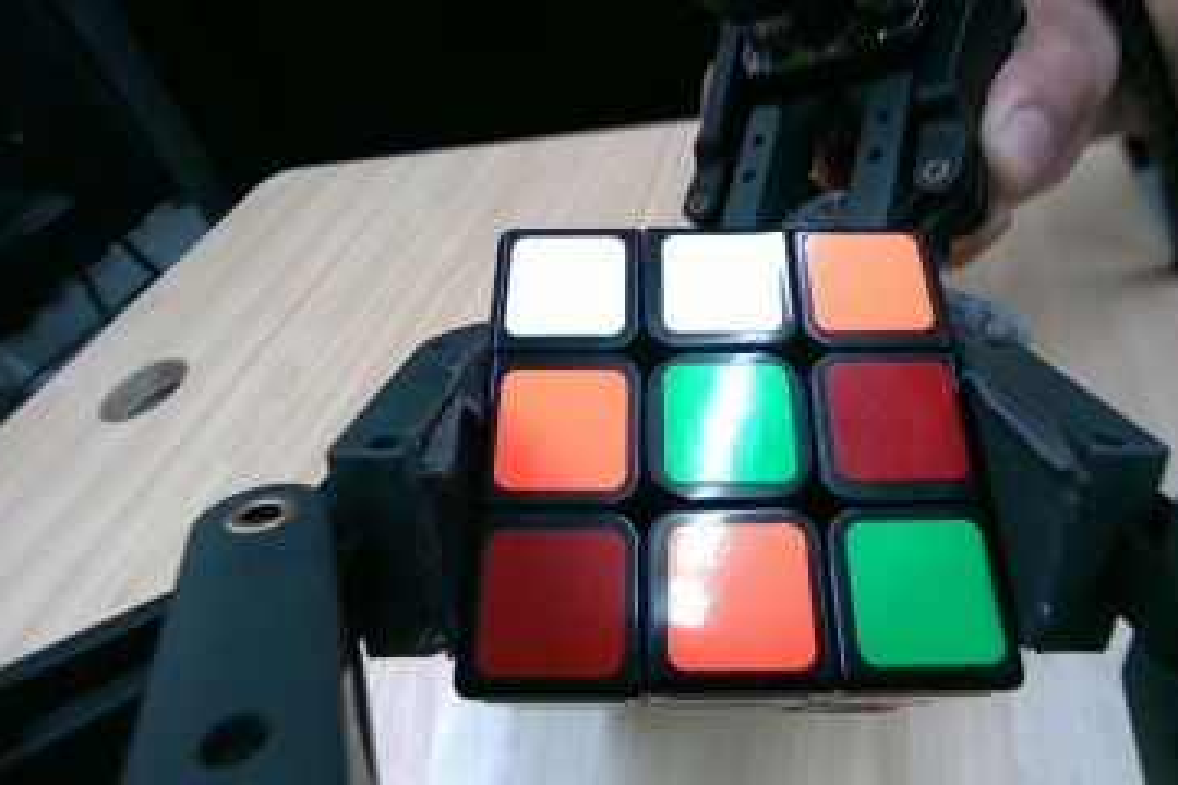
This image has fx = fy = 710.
**Question:** how wide would u say the colour cube at pixel (737, 544) is
[cm]
**Answer:** Best guess: 6.1 centimeters.

**Question:** Along the viewing direction, how far away is the colour cube at pixel (737, 544)? [cm]
**Answer:** It's 8.1 centimeters away.

